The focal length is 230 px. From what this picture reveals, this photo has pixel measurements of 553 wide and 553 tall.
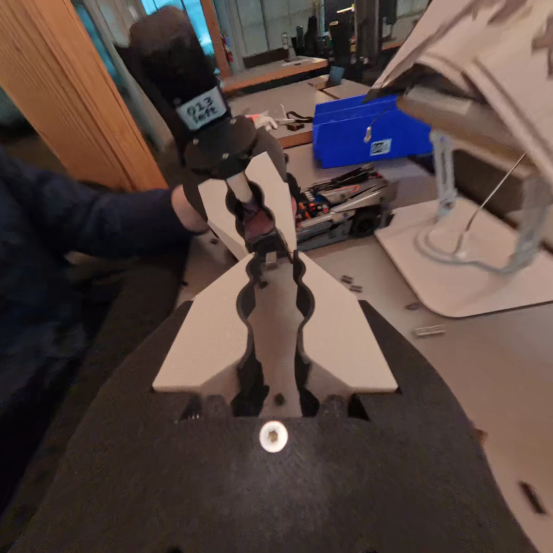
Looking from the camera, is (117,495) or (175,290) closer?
(117,495)

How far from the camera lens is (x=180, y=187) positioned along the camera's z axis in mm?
359

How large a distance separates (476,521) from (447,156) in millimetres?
394

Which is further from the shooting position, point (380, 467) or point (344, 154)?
point (344, 154)

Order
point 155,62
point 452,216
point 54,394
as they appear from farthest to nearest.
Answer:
1. point 452,216
2. point 54,394
3. point 155,62

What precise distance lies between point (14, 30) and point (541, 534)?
1007 millimetres

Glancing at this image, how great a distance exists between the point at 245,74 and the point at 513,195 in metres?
2.260

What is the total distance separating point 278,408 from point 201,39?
21.088 ft

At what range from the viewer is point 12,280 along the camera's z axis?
29.1cm

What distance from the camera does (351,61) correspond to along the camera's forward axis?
3.498 meters

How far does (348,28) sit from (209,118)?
479.4 centimetres

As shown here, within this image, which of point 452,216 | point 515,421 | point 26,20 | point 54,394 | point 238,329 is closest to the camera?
point 238,329

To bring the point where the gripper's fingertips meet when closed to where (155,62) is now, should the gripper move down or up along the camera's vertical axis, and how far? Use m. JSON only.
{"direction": "up", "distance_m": 0.128}

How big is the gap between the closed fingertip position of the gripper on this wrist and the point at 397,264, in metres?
0.237

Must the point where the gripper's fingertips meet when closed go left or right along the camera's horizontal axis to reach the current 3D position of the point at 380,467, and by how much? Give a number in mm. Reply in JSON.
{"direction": "right", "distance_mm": 20}

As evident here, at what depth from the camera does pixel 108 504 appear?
40 millimetres

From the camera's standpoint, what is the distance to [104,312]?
0.436m

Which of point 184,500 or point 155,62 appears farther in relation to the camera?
point 155,62

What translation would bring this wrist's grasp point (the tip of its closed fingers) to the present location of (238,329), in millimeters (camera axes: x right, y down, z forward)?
(-14, 33, -72)

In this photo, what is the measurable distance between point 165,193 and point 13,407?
32.5 cm

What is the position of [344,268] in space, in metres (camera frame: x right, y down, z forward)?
(0.101, -0.012, 0.342)

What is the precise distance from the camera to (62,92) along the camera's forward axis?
0.533m

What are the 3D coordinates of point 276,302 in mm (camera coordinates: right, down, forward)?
(0, 36, 320)

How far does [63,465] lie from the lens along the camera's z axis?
48mm

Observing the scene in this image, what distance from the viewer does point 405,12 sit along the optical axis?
4578mm

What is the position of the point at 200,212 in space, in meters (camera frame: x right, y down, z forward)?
(-0.065, -0.054, 0.196)

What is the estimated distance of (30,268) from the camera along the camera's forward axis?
0.310 meters
